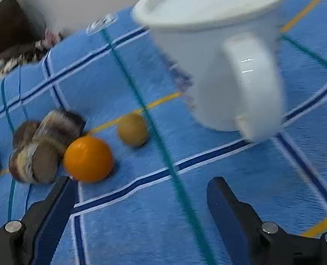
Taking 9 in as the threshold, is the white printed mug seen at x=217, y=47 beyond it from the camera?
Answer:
No.
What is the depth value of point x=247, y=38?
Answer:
4.0 in or so.
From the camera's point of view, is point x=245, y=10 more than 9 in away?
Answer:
No.
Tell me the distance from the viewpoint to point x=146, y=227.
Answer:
5.3 in.
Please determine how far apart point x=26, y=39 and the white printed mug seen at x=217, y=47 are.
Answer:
Approximately 72.1 in.
